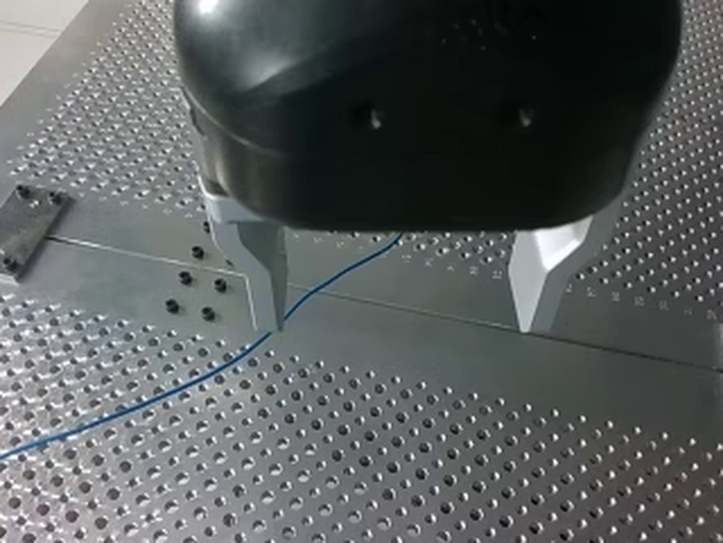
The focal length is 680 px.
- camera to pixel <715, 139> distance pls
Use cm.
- 73.1 cm
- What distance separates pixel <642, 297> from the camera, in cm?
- 59.0 cm
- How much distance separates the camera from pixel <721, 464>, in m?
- 0.496 m
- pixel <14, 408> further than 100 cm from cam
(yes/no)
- No
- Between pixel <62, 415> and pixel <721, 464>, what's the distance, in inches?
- 18.7 in
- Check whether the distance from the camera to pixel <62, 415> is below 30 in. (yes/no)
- Yes
